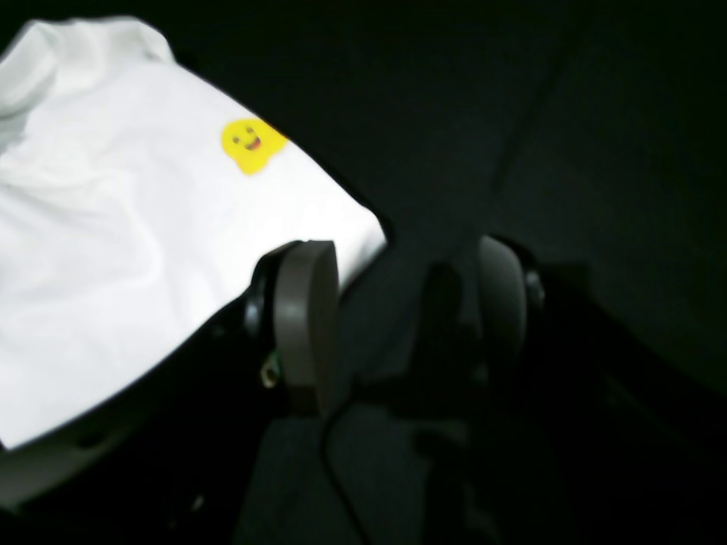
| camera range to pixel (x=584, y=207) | 242 mm |
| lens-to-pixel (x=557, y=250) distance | 239 mm |
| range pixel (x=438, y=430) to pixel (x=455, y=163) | 161 mm |
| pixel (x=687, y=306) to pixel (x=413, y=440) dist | 175 mm |
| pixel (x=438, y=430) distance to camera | 226 mm |
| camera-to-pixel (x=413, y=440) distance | 227 mm |
